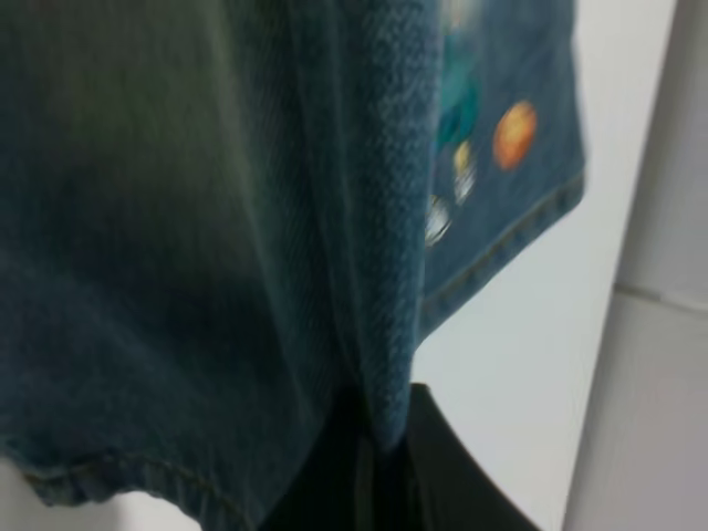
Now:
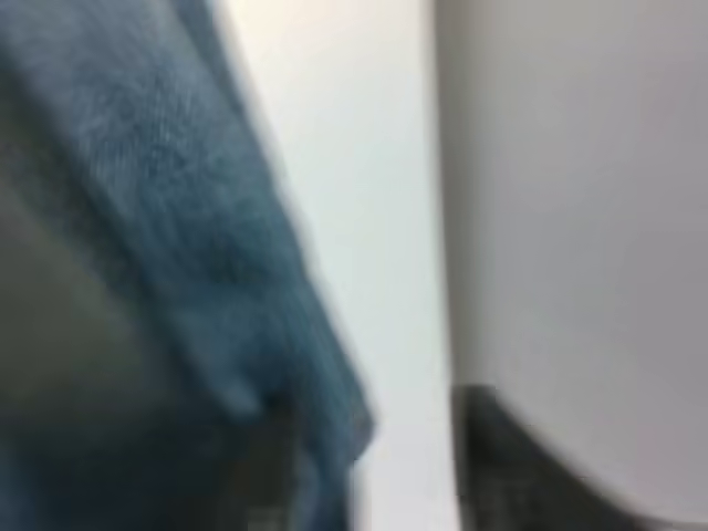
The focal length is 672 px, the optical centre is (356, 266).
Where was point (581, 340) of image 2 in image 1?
out of view
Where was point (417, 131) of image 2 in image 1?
out of view
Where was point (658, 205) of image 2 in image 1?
out of view
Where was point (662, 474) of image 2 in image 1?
out of view
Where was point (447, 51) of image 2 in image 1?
out of view
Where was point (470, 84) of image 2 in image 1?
out of view
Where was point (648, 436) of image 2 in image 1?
out of view
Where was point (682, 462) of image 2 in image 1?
out of view
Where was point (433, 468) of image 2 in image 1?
[593, 236]
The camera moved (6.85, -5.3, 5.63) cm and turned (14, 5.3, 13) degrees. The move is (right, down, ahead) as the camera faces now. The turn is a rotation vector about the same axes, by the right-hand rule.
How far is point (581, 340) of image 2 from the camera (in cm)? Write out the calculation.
Same point in image 1: out of view, so can't triangulate
Depth by eye ≈ 35.6 cm
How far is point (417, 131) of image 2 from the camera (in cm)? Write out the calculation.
Same point in image 1: out of view, so can't triangulate
Depth by eye ≈ 37.0 cm
